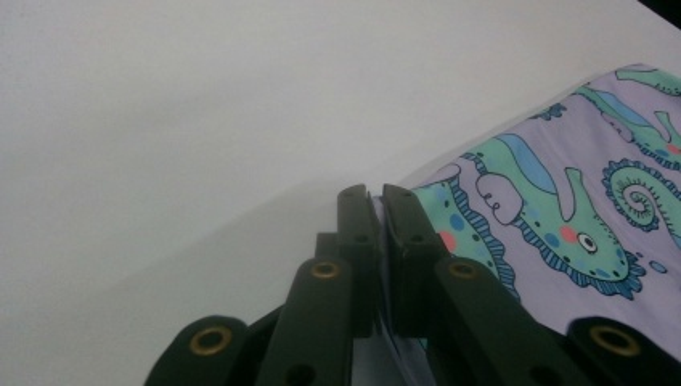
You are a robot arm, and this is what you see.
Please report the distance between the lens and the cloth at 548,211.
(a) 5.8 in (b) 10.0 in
(a) 5.8 in
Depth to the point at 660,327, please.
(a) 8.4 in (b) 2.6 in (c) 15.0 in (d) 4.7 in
(d) 4.7 in
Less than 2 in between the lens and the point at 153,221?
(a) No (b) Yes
(a) No
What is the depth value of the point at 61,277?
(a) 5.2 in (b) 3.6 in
(b) 3.6 in
